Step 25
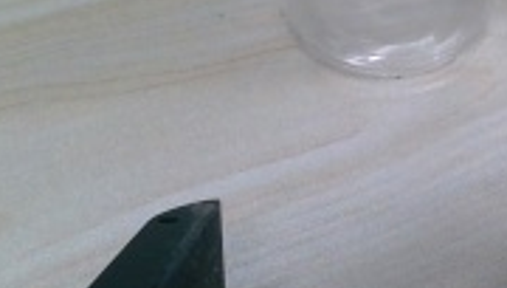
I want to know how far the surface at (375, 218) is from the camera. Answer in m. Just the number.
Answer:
0.114
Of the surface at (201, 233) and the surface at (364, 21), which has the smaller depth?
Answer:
surface at (201, 233)
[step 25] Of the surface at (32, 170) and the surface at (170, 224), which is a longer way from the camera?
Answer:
surface at (32, 170)
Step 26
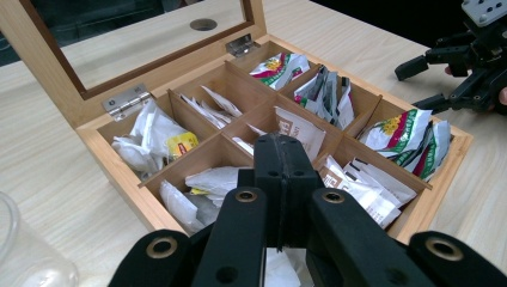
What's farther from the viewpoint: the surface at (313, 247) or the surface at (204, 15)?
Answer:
surface at (204, 15)
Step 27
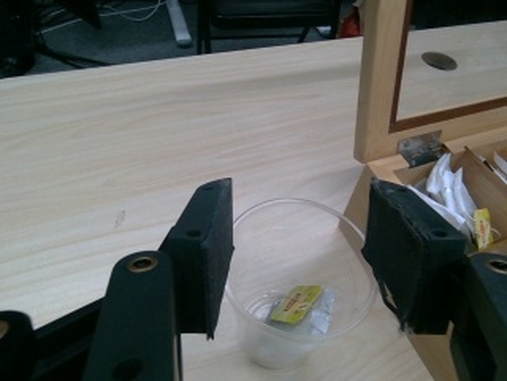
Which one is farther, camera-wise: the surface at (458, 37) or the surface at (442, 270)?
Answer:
surface at (458, 37)
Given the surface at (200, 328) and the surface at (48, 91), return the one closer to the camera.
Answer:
surface at (200, 328)
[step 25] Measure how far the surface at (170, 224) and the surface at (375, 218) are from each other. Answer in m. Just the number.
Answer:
0.045
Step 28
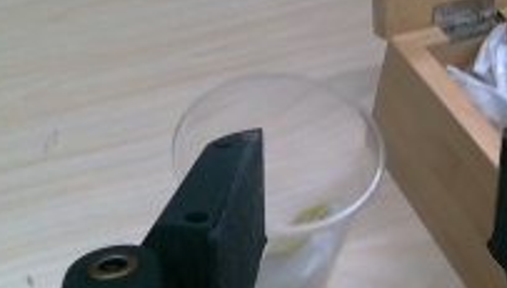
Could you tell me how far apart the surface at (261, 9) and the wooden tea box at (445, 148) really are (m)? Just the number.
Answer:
0.203
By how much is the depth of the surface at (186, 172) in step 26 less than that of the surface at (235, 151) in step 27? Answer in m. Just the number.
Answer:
0.133
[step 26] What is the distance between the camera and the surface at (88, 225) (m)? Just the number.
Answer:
0.227
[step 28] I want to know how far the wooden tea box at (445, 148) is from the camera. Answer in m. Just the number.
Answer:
0.233
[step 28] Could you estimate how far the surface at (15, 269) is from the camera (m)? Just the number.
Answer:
0.265
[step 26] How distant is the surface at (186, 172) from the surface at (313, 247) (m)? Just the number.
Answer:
0.137
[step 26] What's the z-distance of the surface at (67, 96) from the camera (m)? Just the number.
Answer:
0.193
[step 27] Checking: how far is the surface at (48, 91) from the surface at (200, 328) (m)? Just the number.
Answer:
0.385
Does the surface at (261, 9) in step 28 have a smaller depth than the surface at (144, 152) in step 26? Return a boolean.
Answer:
False
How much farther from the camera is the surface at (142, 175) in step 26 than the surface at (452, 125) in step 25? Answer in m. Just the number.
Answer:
0.068
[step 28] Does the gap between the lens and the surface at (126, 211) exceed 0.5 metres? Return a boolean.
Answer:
False
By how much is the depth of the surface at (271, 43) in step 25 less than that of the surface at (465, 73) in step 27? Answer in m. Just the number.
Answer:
0.082
